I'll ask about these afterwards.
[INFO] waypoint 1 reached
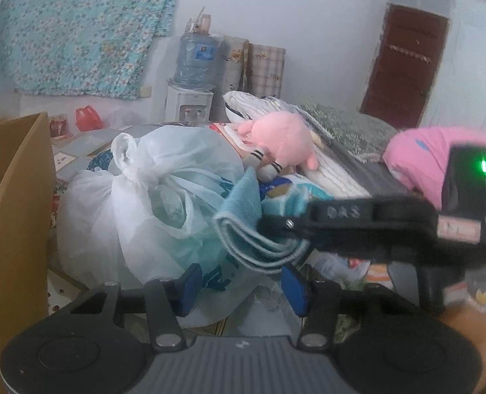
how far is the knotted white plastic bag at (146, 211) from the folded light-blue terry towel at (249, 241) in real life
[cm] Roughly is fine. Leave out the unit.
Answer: 7
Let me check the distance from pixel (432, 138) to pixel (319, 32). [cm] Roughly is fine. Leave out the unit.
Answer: 175
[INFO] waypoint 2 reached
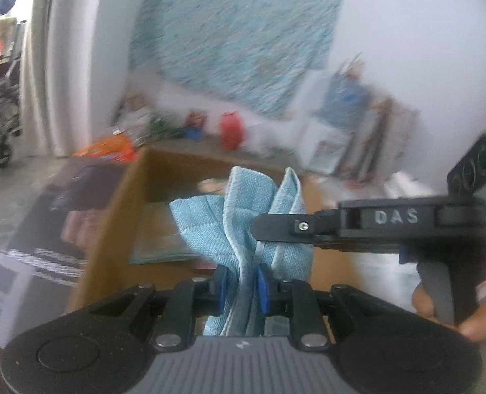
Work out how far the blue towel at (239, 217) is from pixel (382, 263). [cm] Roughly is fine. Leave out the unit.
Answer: 25
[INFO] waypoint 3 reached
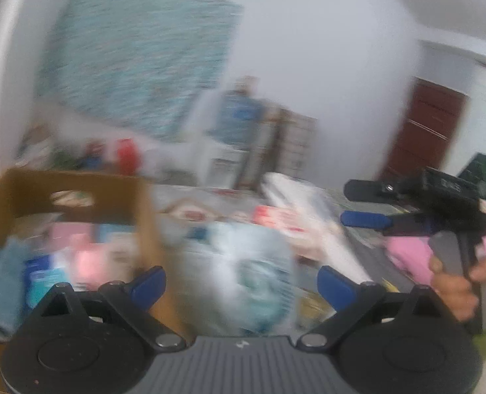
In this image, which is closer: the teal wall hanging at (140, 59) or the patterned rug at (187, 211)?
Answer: patterned rug
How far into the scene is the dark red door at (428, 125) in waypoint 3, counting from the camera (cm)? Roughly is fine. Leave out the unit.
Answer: 213
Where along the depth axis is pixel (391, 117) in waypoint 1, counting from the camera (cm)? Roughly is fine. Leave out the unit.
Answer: 214
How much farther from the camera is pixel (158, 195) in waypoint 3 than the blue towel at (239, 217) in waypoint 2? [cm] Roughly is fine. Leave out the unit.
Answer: 45
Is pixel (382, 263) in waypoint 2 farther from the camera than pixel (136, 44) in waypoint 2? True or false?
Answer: False.
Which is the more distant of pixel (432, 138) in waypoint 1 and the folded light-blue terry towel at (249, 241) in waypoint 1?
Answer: pixel (432, 138) in waypoint 1
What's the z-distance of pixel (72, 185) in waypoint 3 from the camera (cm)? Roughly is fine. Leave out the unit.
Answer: 36
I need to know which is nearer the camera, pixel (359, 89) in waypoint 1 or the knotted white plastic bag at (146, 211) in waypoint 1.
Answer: knotted white plastic bag at (146, 211) in waypoint 1
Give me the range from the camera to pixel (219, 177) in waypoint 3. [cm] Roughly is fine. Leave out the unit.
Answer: 185
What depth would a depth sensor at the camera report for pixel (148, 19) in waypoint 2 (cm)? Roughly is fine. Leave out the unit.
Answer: 122
